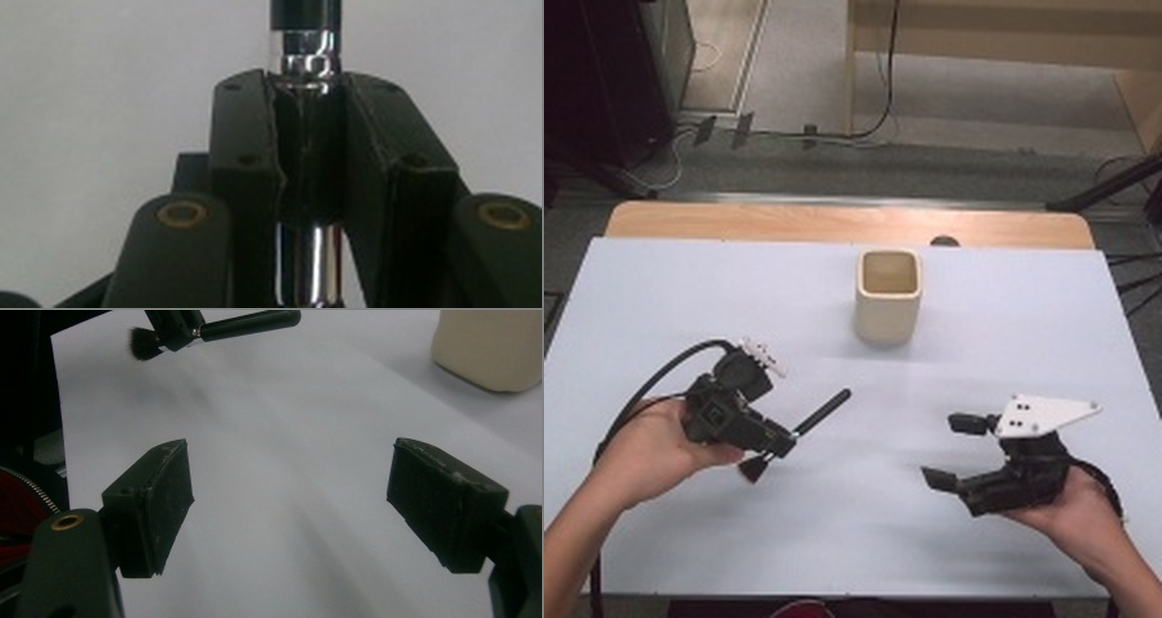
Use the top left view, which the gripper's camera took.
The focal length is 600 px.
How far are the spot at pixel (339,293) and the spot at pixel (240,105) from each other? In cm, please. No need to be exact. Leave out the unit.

3

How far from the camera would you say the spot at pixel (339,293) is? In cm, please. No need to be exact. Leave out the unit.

9

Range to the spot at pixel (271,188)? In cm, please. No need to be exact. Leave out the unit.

7

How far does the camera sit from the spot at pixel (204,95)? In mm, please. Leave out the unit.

167

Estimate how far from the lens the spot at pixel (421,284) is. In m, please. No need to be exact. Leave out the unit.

0.08

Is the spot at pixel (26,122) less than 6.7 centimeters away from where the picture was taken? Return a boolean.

False

